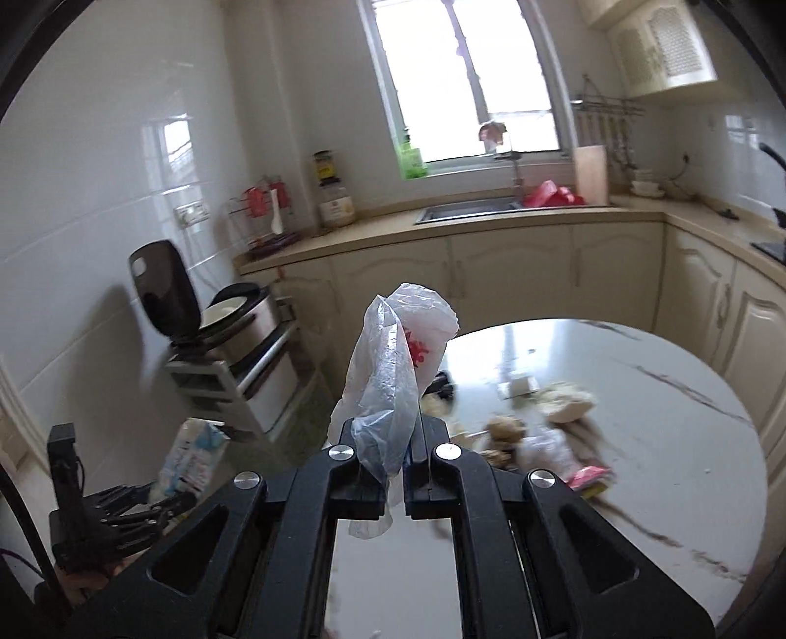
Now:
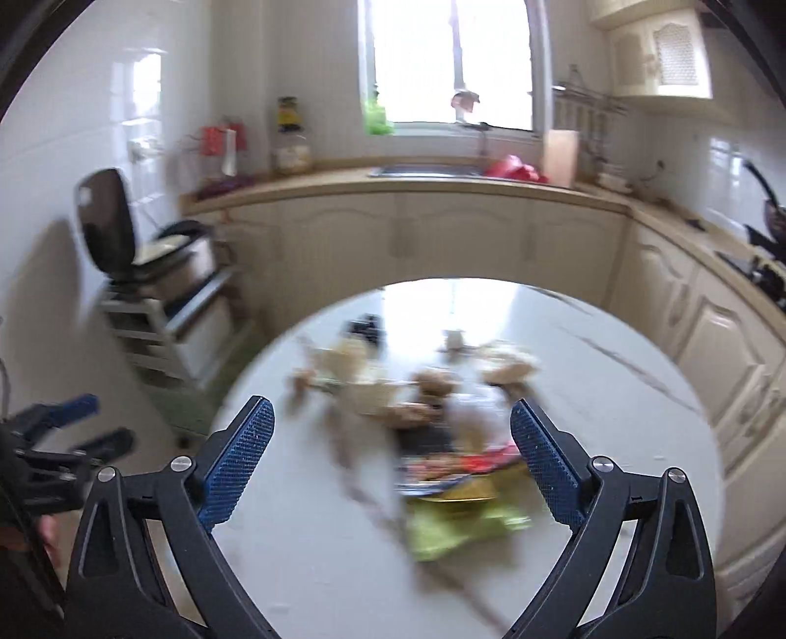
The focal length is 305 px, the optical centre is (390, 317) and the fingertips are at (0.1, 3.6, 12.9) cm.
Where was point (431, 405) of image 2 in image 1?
[502, 451]
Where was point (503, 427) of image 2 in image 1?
[568, 464]
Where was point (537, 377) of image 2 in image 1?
[595, 412]
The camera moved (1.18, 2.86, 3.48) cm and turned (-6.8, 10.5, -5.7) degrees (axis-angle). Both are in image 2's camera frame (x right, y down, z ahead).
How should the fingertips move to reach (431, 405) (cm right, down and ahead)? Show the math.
In image 1: (502, 451)
Lens distortion: too large to triangulate
Depth by eye: about 26.6 cm
Right of the camera: about 3.7 cm
Down from the camera: about 8.0 cm
Offset = (right, down, depth) - fingertips = (3.7, 8.0, 26.6) - (0.1, 3.6, 12.9) = (3.6, 4.4, 13.7) cm
Is that point where the fingertips would close? no
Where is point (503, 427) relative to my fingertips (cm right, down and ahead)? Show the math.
In image 1: (568, 464)
Lens distortion: too large to triangulate
Depth by eye: about 24.1 cm
Right of the camera: about 9.9 cm
Down from the camera: about 9.6 cm
Offset = (right, down, depth) - fingertips = (9.9, 9.6, 24.1) - (0.1, 3.6, 12.9) = (9.8, 6.0, 11.2) cm
Is that point where the fingertips would close? no
